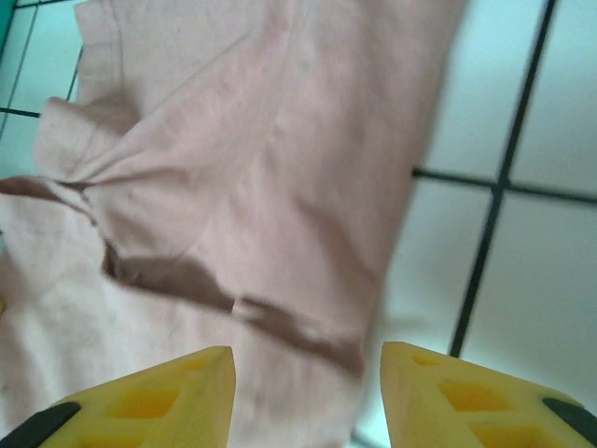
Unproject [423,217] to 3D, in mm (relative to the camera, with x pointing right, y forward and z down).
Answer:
(45, 133, -4)

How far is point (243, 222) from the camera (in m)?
0.156

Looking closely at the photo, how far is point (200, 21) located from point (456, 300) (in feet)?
0.664

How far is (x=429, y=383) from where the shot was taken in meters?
0.069

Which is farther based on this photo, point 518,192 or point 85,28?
point 85,28

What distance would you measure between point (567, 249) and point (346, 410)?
0.296ft

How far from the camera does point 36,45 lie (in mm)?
319

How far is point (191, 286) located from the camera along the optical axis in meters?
0.181

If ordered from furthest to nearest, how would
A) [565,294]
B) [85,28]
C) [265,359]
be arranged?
[85,28], [265,359], [565,294]

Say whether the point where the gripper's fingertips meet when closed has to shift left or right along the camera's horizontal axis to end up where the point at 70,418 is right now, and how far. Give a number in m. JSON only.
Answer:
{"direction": "left", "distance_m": 0.039}

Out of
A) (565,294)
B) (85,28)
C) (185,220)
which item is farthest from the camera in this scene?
(85,28)

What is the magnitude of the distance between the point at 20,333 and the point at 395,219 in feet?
0.875

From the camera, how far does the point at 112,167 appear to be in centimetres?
21.2

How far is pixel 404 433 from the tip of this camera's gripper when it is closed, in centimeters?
2.8

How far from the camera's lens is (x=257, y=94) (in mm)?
181

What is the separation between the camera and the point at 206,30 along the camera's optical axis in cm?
20.8

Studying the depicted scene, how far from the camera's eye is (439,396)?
6.4 cm

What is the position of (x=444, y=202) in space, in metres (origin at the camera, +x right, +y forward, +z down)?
(0.052, 0.130, -0.009)

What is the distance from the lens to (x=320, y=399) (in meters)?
0.136

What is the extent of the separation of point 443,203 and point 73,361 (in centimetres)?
22.7

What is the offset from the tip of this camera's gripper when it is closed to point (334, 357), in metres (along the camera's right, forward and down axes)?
(0.011, 0.045, 0.014)

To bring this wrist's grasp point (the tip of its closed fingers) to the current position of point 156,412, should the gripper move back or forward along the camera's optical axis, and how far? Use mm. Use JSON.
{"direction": "back", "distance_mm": 21}

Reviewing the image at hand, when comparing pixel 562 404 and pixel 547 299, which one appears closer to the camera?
pixel 562 404

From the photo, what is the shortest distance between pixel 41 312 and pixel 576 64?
30.8cm

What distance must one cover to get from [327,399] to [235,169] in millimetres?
110

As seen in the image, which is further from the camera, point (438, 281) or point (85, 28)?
point (85, 28)

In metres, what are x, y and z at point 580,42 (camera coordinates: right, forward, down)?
(0.090, 0.116, -0.059)
